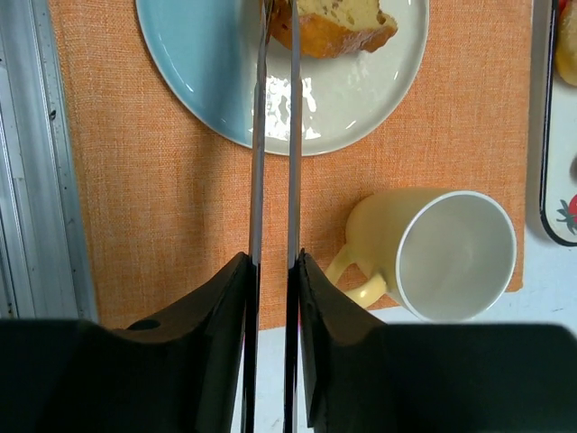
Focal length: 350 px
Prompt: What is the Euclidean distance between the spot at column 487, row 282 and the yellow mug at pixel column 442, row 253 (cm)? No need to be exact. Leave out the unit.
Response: 4

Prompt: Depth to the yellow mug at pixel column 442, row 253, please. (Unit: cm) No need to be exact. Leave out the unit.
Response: 26

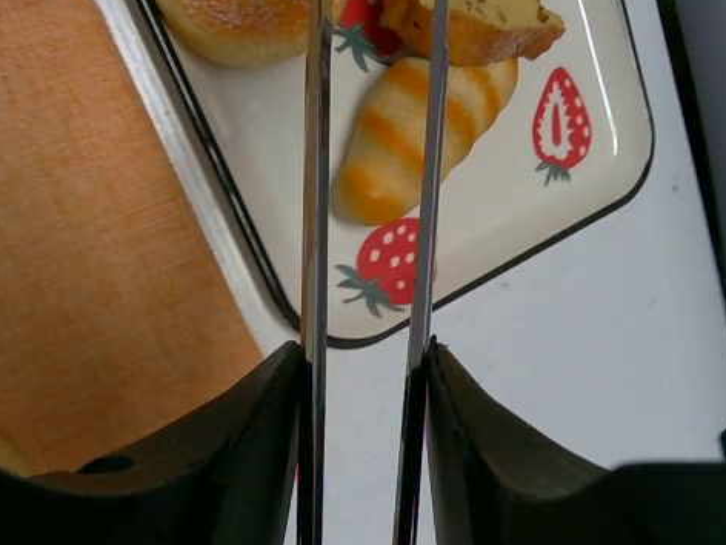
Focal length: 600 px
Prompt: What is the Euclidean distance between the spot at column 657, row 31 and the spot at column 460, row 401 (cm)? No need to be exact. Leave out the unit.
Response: 38

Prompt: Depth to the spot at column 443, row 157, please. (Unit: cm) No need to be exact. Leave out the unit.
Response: 30

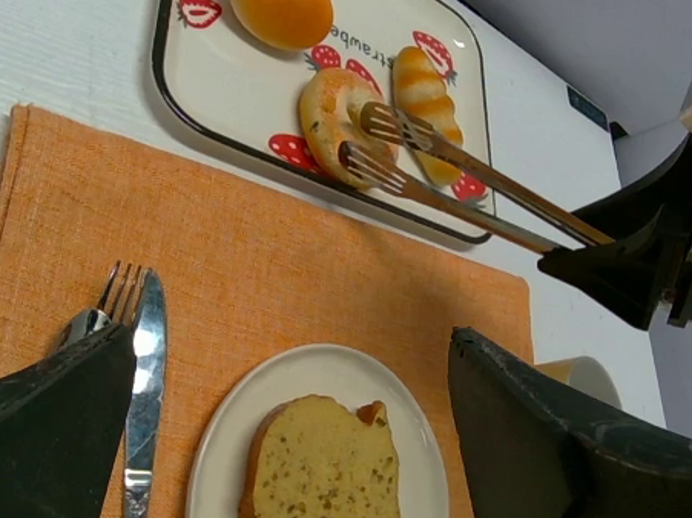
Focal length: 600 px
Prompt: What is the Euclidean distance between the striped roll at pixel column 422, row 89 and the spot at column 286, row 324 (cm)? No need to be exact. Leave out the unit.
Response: 26

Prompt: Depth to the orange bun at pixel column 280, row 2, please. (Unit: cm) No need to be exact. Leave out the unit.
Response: 43

